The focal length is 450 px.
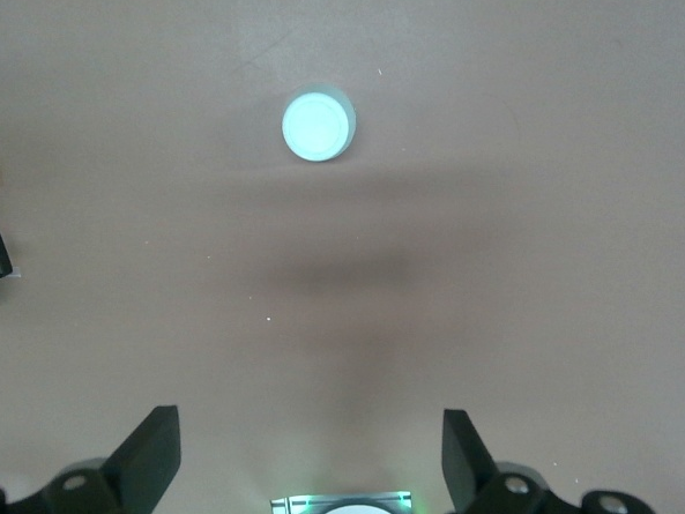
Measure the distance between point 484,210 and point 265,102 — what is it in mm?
259

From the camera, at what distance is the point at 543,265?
51.3 cm

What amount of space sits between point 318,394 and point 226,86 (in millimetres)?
378

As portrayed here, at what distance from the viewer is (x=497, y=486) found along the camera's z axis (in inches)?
4.12

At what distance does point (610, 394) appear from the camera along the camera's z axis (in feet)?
1.89

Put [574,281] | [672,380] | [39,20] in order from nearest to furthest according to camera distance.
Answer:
[39,20] → [574,281] → [672,380]

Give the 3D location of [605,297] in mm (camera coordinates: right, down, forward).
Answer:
(314, 48, 528)

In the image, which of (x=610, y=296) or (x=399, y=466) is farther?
(x=399, y=466)

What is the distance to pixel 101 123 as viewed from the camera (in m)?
0.45

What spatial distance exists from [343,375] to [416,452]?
16.0 centimetres

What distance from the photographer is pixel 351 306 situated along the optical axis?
0.53 metres

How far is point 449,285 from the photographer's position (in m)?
0.52

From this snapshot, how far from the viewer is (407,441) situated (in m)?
0.60

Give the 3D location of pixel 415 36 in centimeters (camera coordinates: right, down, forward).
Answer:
(7.0, -21.3, 42.9)

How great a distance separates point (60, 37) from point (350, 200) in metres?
0.32

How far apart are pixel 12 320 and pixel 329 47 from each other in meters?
0.48

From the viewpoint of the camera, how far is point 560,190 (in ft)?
1.58

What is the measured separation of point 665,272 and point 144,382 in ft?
2.12

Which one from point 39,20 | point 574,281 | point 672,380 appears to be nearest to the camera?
point 39,20

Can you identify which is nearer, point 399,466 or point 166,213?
point 166,213

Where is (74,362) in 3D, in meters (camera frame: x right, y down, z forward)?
(-0.331, 0.130, 0.549)

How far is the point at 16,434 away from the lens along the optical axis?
1.920ft

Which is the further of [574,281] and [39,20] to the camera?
[574,281]
